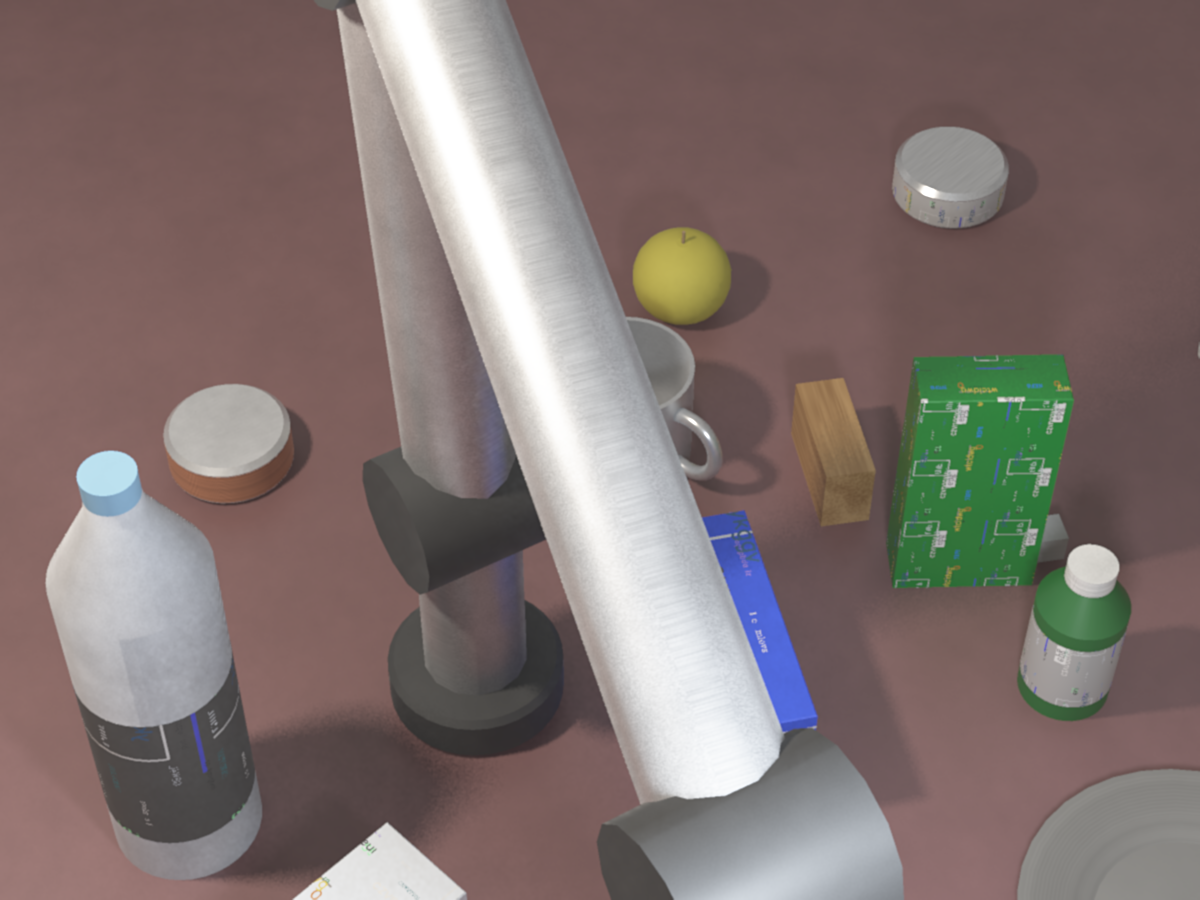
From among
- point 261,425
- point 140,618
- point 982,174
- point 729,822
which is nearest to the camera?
point 729,822

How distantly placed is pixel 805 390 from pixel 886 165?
0.305 m

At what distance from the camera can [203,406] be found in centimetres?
155.1

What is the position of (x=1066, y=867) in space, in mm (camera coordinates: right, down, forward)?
(273, 244, 1338)

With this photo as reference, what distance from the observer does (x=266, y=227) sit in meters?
1.723

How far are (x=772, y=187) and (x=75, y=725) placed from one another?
2.231 ft

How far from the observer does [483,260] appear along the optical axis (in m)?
0.955

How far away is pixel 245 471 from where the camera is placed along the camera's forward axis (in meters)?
1.516

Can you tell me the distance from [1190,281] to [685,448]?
42.3 centimetres

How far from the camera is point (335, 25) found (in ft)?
6.198

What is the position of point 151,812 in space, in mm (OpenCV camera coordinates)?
(-253, 205, 1291)

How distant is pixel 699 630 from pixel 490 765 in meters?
0.525

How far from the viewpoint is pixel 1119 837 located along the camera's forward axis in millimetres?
1355

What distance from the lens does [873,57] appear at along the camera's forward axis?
73.32 inches

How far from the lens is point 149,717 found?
122.3cm

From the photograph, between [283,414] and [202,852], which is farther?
[283,414]

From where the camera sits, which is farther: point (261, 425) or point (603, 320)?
point (261, 425)
